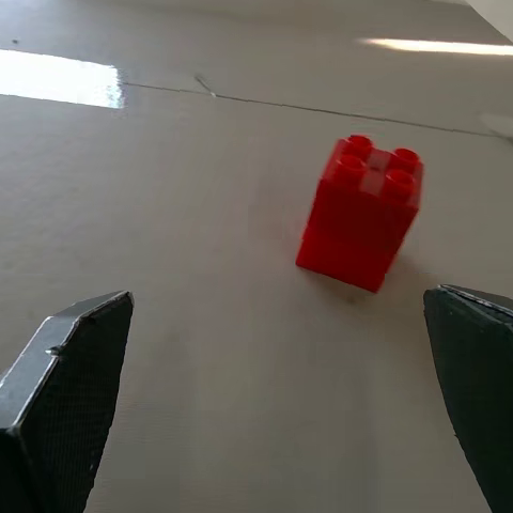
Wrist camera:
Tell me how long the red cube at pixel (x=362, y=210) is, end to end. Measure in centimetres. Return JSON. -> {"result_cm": 5.2}
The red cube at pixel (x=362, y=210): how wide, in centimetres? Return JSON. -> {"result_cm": 3.3}
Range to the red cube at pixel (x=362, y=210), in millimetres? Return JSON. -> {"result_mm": 143}
